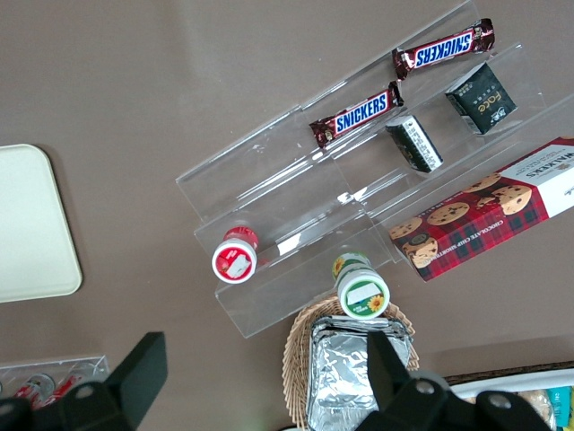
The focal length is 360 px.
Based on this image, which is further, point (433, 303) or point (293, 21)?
point (433, 303)

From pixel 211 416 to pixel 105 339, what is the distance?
0.787 feet

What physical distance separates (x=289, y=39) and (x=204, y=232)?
0.305 m

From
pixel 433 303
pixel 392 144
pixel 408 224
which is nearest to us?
pixel 408 224

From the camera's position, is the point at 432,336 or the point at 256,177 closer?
the point at 256,177

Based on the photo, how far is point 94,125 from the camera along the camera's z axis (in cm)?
53.9

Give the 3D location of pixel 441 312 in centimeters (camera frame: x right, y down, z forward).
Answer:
(26.0, 17.4, 62.3)

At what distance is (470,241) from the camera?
0.374 metres

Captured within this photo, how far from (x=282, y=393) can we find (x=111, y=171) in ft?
1.598

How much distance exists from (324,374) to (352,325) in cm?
8.8

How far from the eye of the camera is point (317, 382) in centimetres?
55.2

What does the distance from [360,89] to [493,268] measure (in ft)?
1.220

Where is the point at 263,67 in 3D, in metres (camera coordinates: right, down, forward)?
(-0.043, -0.214, 0.526)

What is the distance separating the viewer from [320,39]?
0.520 metres

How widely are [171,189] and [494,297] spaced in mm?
572

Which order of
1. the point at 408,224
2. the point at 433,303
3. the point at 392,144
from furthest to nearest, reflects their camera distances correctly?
the point at 433,303, the point at 392,144, the point at 408,224

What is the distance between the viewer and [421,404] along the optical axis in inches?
3.67

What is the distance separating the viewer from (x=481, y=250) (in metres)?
0.378

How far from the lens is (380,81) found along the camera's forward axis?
532 millimetres

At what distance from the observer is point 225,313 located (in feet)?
2.034

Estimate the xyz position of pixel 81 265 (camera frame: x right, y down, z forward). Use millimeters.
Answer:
(-350, 87, 593)

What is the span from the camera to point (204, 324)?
62.3 cm

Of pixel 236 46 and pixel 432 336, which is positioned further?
pixel 432 336
